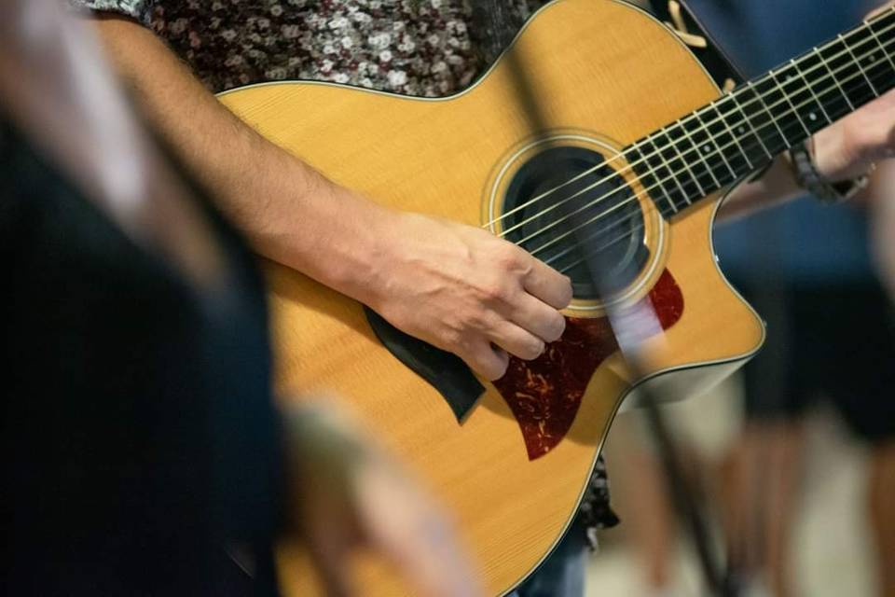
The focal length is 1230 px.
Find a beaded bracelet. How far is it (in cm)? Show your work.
Position in the image: (819, 180)
Edges: (790, 159), (853, 196)
Size in the image = √((853 − 790)² + (196 − 159)²) = 73 px
True size ≈ 6.2 cm
Depth = focal length × true size ÷ size in the image = 1230 × 6.2 ÷ 73 = 104.5 cm
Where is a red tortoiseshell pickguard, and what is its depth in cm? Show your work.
Position in the image: (571, 370)
Edges: (516, 421), (673, 279)
Size in the image = √((673 − 516)² + (421 − 279)²) = 212 px
True size ≈ 14.9 cm
Depth = focal length × true size ÷ size in the image = 1230 × 14.9 ÷ 212 = 86.4 cm
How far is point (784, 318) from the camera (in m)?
1.188
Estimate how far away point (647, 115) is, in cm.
92.7
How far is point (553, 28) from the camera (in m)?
0.928
